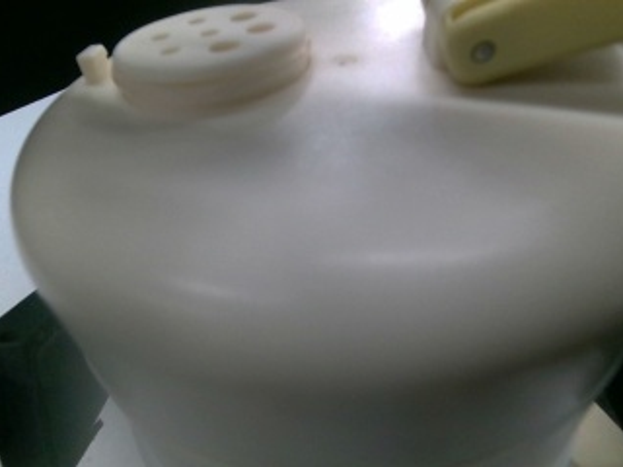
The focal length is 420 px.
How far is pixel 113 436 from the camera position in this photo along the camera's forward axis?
0.439 feet

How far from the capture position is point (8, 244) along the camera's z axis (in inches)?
8.62

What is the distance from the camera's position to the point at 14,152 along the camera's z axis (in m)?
0.304

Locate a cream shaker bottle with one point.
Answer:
(353, 253)

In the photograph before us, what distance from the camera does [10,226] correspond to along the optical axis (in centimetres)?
23.1

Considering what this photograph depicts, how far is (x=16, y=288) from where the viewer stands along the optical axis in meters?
0.191
